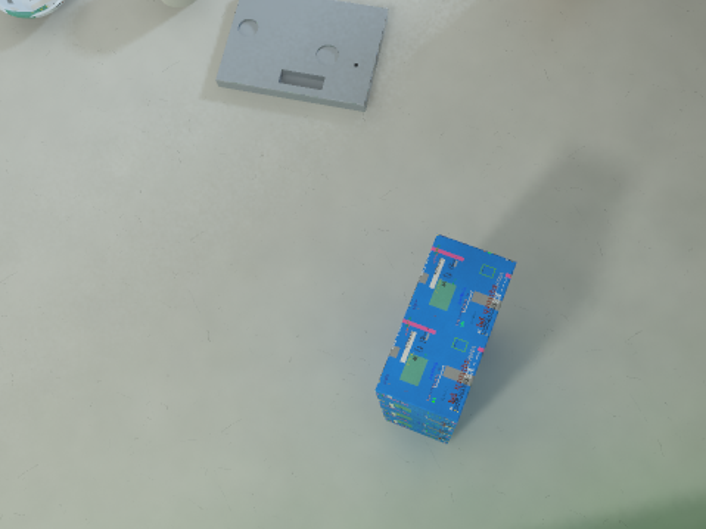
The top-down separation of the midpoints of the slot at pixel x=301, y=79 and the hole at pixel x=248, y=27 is 7.6 centimeters.
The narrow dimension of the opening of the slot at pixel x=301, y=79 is 1.4 centimeters.
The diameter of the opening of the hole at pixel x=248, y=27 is 1.9 centimeters.
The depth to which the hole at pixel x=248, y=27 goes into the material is 0.4 centimeters.
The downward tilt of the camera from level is 72 deg.
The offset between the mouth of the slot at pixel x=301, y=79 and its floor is 0.9 centimeters.
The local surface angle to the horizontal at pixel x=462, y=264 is 0 deg.
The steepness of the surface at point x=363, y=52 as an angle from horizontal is 0 deg.
